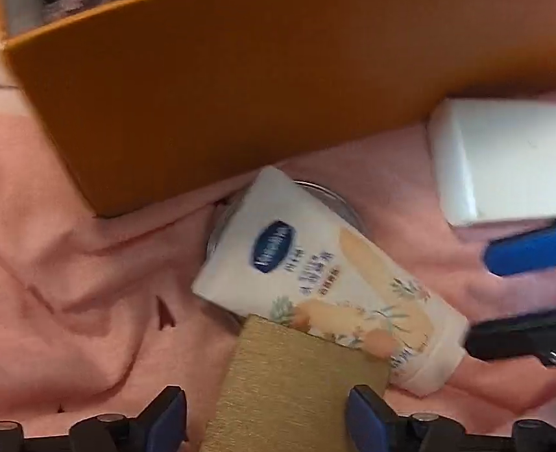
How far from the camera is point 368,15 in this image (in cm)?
13.4

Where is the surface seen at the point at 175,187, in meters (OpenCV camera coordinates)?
(-0.041, -0.016, 0.191)

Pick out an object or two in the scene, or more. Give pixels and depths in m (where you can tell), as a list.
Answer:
- small gold box (287, 405)
- white Vaseline tube (326, 291): 0.187 m

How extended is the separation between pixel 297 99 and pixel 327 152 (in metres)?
0.06

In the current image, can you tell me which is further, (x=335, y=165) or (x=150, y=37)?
(x=335, y=165)

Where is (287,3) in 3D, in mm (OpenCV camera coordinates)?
(3, -58, 117)

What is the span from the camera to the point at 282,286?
0.610 feet

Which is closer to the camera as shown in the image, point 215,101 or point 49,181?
point 215,101

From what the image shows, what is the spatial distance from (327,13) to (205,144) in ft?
0.22

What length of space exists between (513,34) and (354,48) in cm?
8.0

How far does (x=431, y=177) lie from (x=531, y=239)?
0.227 ft

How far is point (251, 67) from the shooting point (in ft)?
0.45

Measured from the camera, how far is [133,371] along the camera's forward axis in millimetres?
186

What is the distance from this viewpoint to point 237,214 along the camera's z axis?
0.613 feet

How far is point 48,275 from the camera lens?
168 mm

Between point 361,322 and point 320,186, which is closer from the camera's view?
point 361,322

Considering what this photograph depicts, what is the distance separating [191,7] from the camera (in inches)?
4.11

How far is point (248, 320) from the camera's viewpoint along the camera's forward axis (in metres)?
0.17
